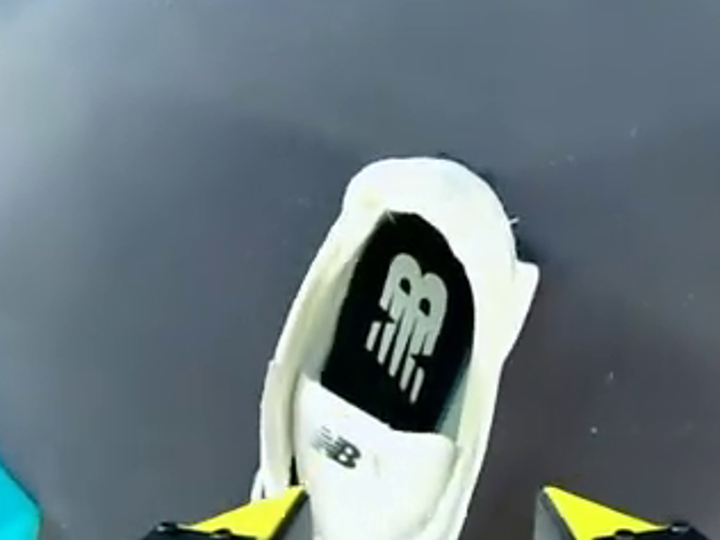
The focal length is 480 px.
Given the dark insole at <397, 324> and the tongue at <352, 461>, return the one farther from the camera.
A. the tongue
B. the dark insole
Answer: B. the dark insole
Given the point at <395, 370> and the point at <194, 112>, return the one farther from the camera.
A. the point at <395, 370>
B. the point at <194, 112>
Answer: B. the point at <194, 112>
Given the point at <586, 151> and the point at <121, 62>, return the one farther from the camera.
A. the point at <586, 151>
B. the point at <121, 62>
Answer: B. the point at <121, 62>
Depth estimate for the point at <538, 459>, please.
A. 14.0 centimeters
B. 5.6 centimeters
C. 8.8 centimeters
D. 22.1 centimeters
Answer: D. 22.1 centimeters
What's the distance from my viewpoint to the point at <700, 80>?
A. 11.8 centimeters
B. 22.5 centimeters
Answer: B. 22.5 centimeters
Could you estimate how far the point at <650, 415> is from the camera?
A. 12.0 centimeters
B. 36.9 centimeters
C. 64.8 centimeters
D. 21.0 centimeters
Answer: D. 21.0 centimeters
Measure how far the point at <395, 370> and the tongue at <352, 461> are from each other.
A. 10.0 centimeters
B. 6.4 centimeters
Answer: B. 6.4 centimeters
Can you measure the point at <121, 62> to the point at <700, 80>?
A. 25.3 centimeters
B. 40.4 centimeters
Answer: B. 40.4 centimeters
